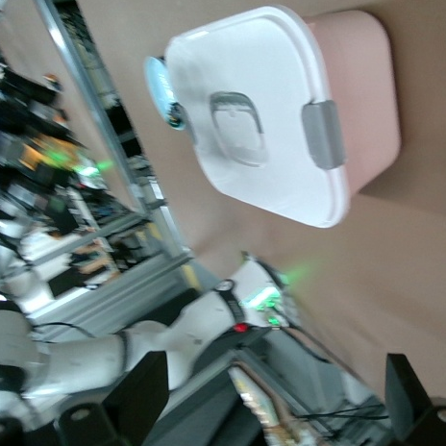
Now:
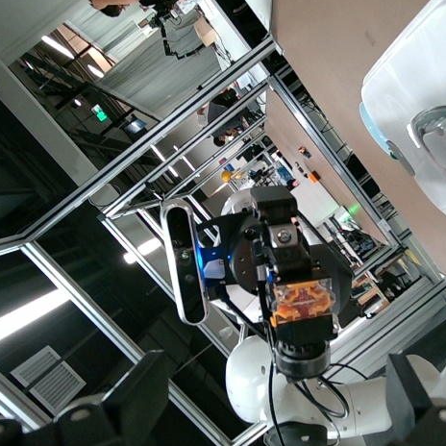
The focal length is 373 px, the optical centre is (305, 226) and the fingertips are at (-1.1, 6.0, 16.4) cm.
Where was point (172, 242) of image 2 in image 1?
out of view
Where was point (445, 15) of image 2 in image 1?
[264, 27]
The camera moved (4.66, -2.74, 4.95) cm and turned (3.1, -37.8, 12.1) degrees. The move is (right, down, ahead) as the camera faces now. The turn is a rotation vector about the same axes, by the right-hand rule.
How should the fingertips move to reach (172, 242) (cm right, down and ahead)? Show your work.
Same point in image 1: out of view, so can't triangulate
Depth by eye ≈ 33.4 cm
Right of the camera = (x - centre x) * depth / focal length = (172 - 305) * 33.4 / 373 = -11.9 cm
Down from the camera = (y - centre y) * depth / focal length = (242 - 226) * 33.4 / 373 = 1.4 cm
From the fingertips = (right, down, depth) - fingertips = (-11.9, 1.4, 33.4) - (-1.1, 6.0, 16.4) = (-10.8, -4.6, 17.0) cm
Between the fingers? no
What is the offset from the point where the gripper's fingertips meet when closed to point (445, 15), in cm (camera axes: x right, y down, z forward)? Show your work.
Same point in image 1: (264, 27)
Lens distortion: small, but the parallax is too slight for a reliable depth
Depth by eye ≈ 26.4 cm
Right of the camera ≈ 10.0 cm
Down from the camera ≈ -15.1 cm
From the fingertips = (right, down, depth) - fingertips = (10.0, -15.1, 26.4) - (-1.1, 6.0, 16.4) = (11.1, -21.1, 10.0) cm
Between the fingers? no
